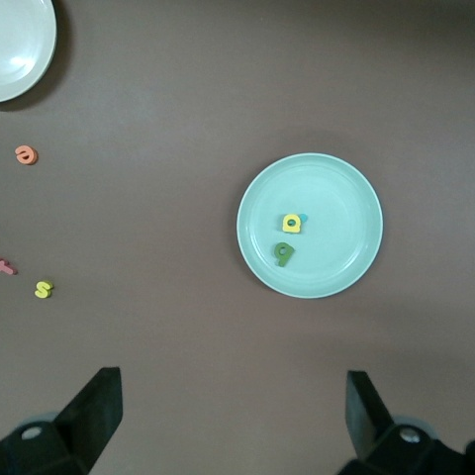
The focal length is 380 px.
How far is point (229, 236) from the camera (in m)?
0.552
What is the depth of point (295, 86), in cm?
52.6
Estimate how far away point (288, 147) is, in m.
0.536
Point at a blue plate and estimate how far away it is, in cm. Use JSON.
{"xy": [316, 187], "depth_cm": 53.3}
